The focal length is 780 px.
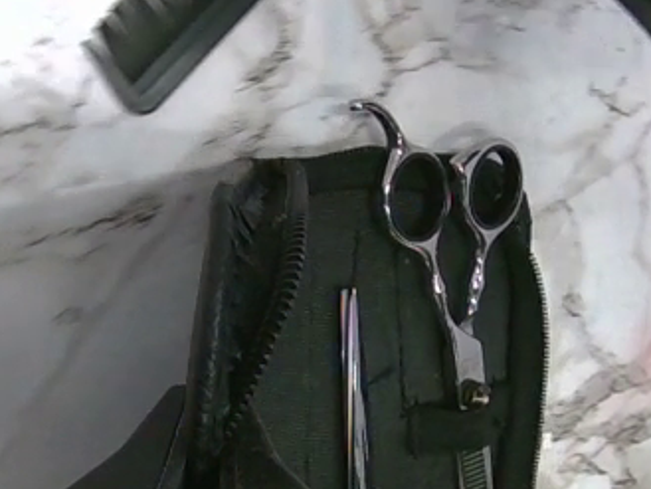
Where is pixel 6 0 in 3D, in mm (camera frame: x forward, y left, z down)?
(150, 62, -48)

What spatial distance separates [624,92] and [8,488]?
238mm

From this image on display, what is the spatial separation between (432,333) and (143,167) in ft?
0.333

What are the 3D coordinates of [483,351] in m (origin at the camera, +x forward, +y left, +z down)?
(0.242, -0.048, 0.033)

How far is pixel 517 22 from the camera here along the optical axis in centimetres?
24.6

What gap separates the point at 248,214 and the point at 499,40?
0.372ft

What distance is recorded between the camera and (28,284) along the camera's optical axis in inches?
6.24

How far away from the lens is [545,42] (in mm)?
255

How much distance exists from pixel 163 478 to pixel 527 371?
0.179m

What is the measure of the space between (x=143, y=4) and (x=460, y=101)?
103 millimetres

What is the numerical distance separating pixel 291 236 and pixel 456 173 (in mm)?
80

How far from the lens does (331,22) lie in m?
0.201

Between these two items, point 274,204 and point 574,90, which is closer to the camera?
point 274,204

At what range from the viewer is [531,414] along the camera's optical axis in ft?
0.835

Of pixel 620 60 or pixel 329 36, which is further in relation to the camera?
pixel 620 60

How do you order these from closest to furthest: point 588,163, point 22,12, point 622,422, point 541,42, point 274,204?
1. point 22,12
2. point 274,204
3. point 541,42
4. point 588,163
5. point 622,422

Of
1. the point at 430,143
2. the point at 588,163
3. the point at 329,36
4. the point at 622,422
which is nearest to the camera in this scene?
the point at 329,36

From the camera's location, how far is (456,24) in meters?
0.229

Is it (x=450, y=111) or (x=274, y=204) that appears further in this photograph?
(x=450, y=111)

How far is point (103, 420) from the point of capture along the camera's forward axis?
17.3 cm

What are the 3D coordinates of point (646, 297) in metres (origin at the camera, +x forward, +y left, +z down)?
(0.316, -0.124, 0.022)

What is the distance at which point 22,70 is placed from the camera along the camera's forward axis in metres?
0.153

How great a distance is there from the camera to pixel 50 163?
0.159m
